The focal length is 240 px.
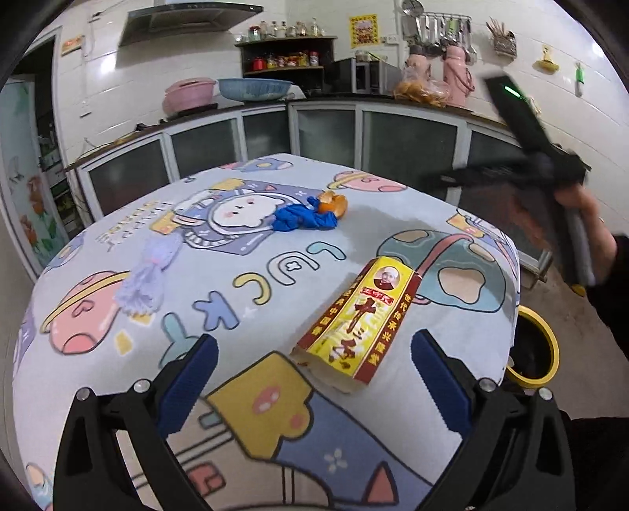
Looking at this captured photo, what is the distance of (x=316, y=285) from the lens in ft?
0.813

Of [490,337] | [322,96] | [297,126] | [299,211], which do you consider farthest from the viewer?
[297,126]

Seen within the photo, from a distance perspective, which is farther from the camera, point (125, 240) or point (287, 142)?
point (287, 142)

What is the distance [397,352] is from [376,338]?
0.036 meters

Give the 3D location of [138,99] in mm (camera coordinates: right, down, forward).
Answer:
(-1231, -1181, 1034)

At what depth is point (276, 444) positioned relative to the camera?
0.128 m

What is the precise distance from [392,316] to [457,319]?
0.084m

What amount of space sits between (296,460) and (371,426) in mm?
56

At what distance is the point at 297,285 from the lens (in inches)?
9.80

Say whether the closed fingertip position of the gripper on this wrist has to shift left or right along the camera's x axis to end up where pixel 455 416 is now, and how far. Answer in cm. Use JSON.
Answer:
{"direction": "right", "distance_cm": 5.0}

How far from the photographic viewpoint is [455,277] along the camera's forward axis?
0.247 metres

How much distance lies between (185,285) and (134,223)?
27.8 centimetres

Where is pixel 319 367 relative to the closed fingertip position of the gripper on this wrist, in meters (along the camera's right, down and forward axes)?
(0.003, 0.033, 0.024)

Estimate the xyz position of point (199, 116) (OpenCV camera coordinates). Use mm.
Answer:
(-632, -833, 1032)

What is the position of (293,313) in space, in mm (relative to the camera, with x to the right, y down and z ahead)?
(-20, 42, 221)

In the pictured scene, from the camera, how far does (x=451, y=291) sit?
0.752ft

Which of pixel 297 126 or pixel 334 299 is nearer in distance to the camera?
pixel 334 299

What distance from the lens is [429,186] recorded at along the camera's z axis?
0.208 metres

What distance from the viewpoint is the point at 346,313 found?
0.570 ft

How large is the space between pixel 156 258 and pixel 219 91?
1.622 m

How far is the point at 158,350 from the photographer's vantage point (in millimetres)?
183

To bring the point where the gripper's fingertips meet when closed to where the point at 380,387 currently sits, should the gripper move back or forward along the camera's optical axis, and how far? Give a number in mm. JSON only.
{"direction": "forward", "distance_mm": 26}

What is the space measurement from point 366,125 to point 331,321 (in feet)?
4.313

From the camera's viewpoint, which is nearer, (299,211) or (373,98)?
(299,211)

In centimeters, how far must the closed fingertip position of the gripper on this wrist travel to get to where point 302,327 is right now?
8.0

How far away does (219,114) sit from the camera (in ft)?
3.622

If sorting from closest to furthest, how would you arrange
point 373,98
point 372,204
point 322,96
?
point 372,204 < point 373,98 < point 322,96
